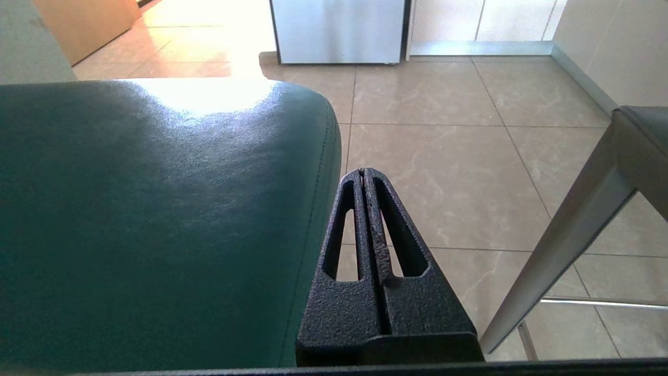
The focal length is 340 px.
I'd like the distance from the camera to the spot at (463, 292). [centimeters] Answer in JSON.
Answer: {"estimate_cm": 83}
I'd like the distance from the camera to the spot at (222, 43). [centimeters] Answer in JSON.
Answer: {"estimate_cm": 212}
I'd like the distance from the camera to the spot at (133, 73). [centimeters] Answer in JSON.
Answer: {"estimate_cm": 185}
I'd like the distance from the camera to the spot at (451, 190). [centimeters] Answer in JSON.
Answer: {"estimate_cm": 109}
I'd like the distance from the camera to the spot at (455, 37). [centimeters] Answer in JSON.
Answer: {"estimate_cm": 175}
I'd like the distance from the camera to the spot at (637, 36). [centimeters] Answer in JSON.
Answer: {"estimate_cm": 119}
